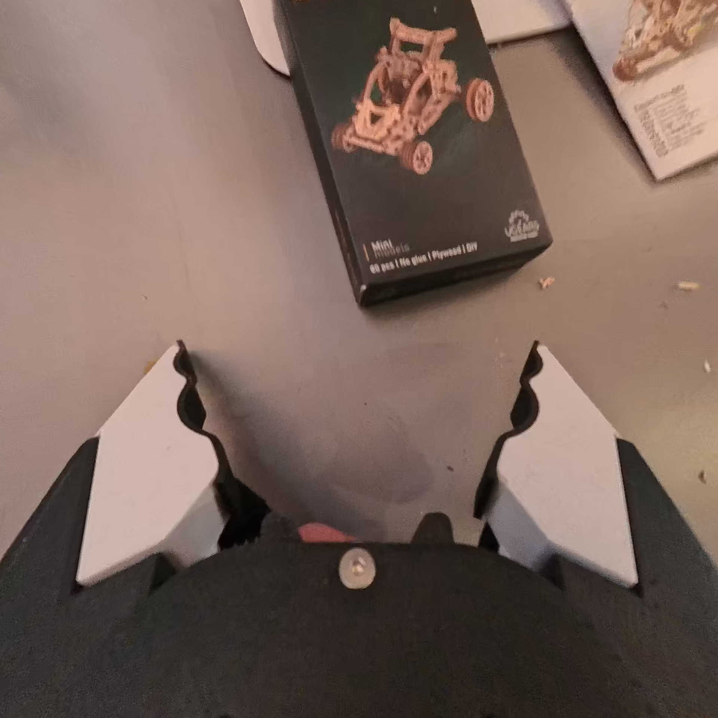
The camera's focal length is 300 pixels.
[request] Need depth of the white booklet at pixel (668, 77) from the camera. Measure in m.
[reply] ~0.171 meters
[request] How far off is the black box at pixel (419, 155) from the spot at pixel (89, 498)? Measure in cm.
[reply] ~16.5 centimeters
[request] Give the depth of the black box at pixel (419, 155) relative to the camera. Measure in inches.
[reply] ~5.4 inches
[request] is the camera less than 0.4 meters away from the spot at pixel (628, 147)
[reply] yes
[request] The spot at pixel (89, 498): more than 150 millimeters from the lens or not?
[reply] no
